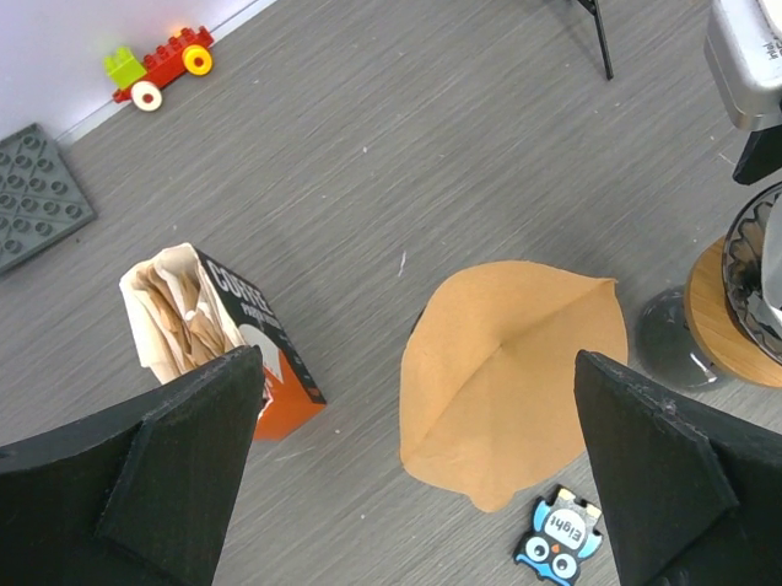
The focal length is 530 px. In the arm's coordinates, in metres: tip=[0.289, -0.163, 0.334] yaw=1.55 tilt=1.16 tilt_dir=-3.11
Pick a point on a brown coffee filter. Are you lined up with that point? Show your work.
Brown coffee filter: at (518, 312)
Spot straight below the gripper: (443, 394)
Gap right in the image ≈ 0.037 m
Gap up in the image ≈ 0.041 m
Image right, in the arm's axes = (cos(yaw), sin(yaw)) = (cos(1.55), sin(1.55)) = (0.021, 1.000)
Image up, in the arm's axes = (-sin(yaw), cos(yaw)) = (-1.000, 0.021)
Move = gap right × image right + gap up × image up = 0.037 × (0.021, 1.000) + 0.041 × (-1.000, 0.021) = (-0.040, 0.038) m
Target = tip + move = (0.289, -0.163) + (-0.040, 0.038) = (0.249, -0.125) m
Length of the move = √((-0.040)² + 0.038²) = 0.055 m
Lined up (within 0.02 m)? 0.055 ≥ 0.02, so no
